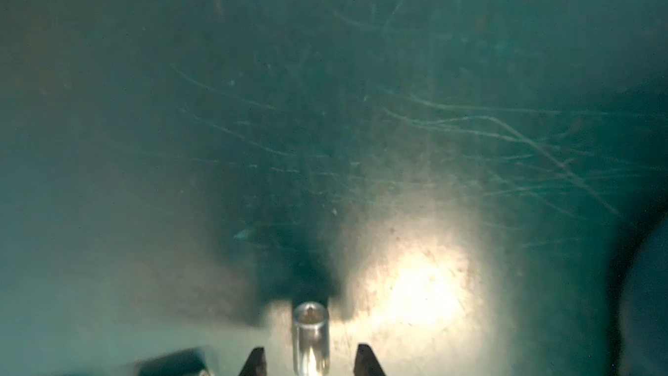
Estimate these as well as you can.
<question>Please report the distance between the fingertips and the small shiny steel socket at (x=310, y=342).</question>
<answer>0.6 centimeters</answer>
